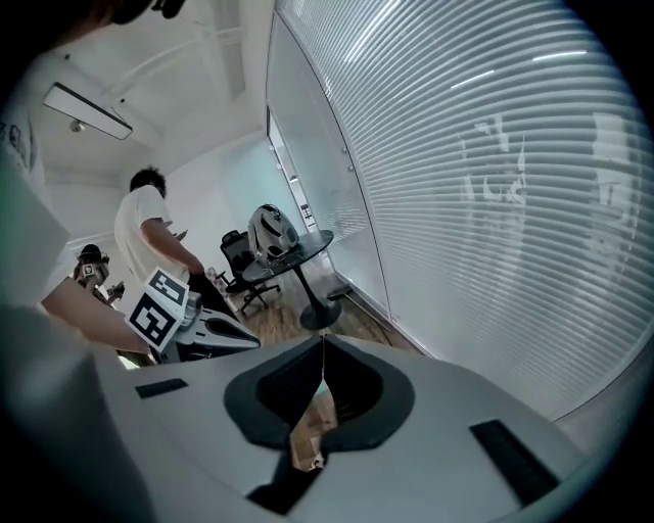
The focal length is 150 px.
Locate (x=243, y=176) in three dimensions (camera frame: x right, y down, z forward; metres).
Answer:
(-1.380, -1.369, 2.180)

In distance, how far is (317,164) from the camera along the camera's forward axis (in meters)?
1.064

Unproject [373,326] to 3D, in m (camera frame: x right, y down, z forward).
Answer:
(0.367, 0.537, 1.152)

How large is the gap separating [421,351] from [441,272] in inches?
24.68

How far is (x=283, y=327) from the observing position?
1.521m

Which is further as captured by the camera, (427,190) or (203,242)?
(203,242)

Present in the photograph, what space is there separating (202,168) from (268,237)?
220.4 cm

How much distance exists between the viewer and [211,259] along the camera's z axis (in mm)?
2312

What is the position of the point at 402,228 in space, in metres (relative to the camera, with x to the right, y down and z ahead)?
(0.331, -0.138, 0.641)

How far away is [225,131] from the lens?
5.586 ft

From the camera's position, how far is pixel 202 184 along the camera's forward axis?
78.08 inches

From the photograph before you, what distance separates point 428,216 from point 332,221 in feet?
3.040

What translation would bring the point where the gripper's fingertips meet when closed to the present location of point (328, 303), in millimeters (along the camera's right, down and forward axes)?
(16, 412, 1463)

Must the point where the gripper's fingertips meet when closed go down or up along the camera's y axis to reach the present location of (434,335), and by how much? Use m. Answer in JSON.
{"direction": "down", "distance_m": 0.363}

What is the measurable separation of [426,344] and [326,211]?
1.276 metres

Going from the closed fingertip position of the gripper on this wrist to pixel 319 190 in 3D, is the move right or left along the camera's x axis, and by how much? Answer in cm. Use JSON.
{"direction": "left", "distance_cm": 6.5}

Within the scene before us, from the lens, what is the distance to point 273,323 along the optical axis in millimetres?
1637

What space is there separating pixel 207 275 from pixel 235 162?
1.831 metres

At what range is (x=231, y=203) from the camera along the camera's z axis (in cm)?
223.0

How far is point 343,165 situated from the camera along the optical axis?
0.767m

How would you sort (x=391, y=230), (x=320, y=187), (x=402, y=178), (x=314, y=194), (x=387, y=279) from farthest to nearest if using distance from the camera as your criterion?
(x=314, y=194) > (x=320, y=187) > (x=387, y=279) > (x=391, y=230) > (x=402, y=178)

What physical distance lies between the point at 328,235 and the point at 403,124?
0.891 m

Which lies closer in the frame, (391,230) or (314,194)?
(391,230)

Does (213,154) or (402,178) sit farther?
(213,154)

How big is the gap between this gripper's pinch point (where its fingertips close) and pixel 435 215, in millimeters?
560

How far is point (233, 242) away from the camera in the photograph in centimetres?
209.6

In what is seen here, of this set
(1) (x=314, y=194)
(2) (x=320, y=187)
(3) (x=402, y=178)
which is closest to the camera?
(3) (x=402, y=178)
